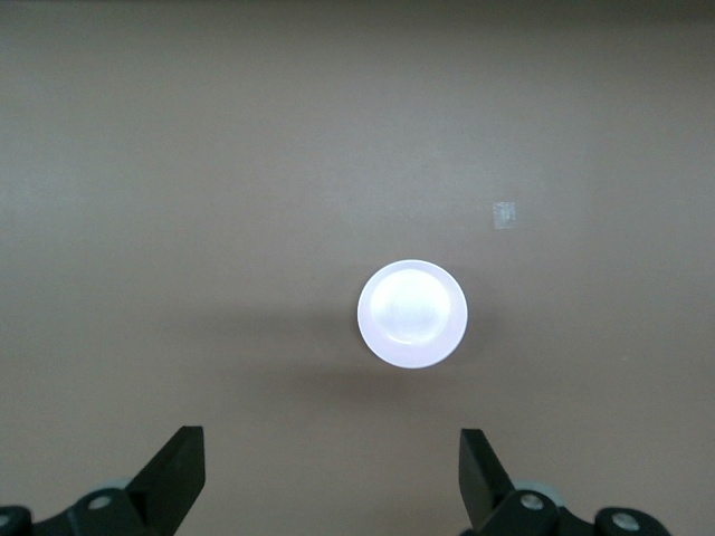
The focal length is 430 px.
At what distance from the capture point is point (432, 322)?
1.682ft

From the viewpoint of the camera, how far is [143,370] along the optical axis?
1.757 ft

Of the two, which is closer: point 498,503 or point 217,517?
point 498,503

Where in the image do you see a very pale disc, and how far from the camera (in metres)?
(413,313), 0.514 metres

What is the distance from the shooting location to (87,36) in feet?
1.688

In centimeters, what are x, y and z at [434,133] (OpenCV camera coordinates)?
(8.5, -16.2, 50.2)

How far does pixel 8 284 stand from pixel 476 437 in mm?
625

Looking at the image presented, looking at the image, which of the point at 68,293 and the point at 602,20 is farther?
the point at 68,293

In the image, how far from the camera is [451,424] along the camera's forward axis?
52.1 centimetres

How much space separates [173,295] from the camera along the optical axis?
1.733ft

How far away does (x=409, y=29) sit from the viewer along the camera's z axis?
496 mm

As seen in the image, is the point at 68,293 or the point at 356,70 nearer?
the point at 356,70

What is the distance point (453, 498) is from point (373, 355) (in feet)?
0.660

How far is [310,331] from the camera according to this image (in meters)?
0.523

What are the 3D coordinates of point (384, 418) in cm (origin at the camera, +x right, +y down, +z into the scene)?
(2.9, 17.6, 52.4)

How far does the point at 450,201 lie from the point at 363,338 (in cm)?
18.9

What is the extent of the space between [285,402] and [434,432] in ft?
0.604

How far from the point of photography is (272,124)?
1.675 feet
